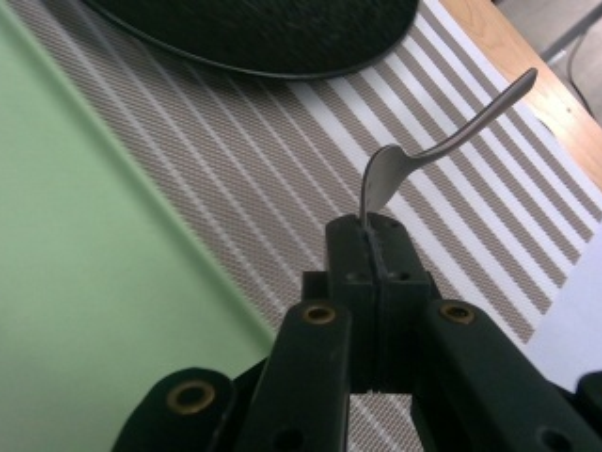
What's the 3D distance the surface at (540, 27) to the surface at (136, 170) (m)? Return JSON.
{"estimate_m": 1.938}

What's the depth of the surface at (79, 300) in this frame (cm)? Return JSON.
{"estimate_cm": 14.1}

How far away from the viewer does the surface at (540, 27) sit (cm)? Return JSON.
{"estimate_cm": 159.3}

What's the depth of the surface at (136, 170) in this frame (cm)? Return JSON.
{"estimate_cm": 15.7}

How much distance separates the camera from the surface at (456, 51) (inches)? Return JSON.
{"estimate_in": 10.3}

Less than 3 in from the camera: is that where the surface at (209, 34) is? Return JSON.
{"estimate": false}

